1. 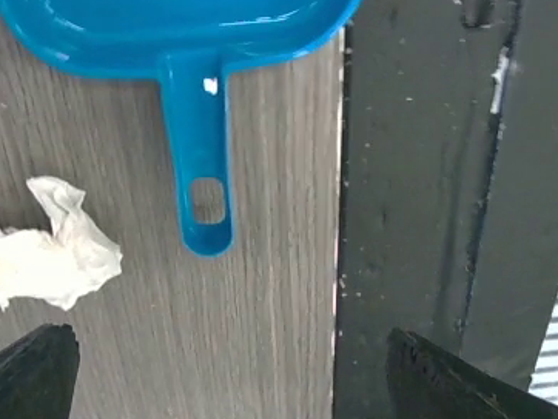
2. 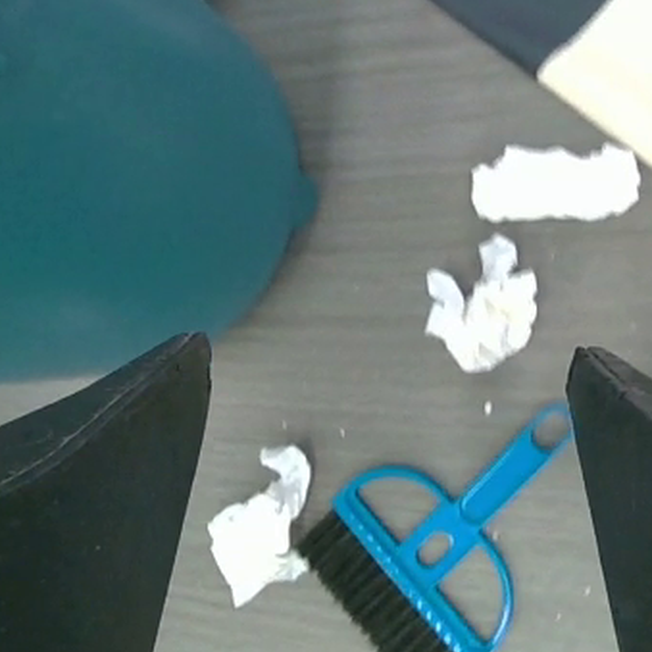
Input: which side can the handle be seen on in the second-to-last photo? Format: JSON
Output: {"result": "left"}
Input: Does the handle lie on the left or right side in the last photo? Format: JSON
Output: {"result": "right"}
